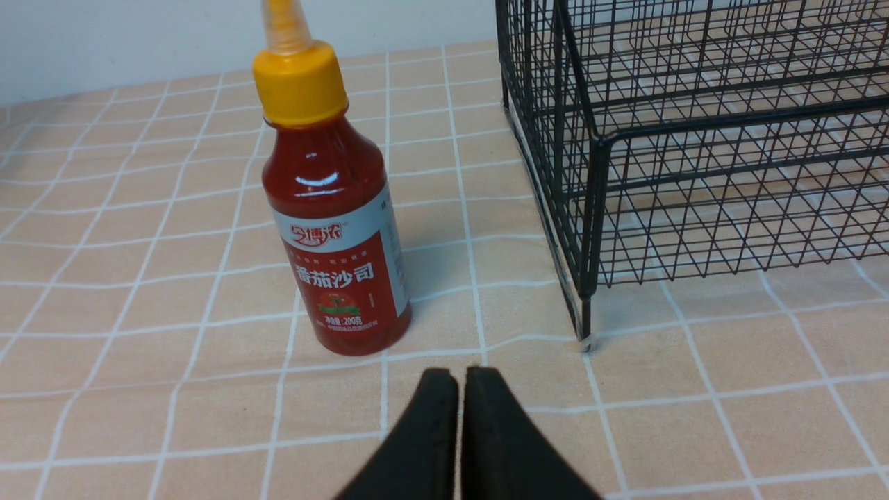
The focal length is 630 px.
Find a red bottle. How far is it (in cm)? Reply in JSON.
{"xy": [325, 186], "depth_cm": 24.5}
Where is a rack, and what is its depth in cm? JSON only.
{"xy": [699, 106], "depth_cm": 44.4}
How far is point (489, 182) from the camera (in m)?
0.404
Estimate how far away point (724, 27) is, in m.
0.522
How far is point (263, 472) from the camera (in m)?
0.265
